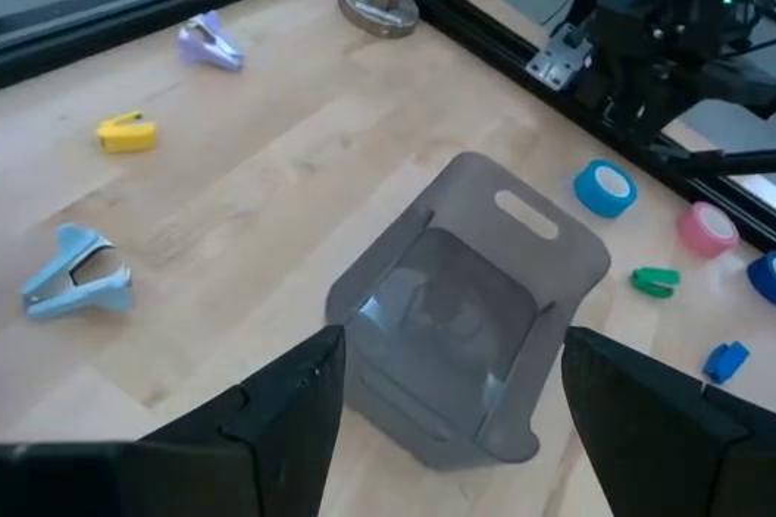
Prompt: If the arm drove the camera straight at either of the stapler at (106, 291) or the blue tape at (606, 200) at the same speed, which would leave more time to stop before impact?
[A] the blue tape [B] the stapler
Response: [A]

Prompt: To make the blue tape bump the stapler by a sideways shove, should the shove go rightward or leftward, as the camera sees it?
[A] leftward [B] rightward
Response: [A]

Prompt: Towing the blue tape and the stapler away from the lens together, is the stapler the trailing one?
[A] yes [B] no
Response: [A]

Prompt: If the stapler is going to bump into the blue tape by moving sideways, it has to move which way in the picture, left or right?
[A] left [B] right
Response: [B]

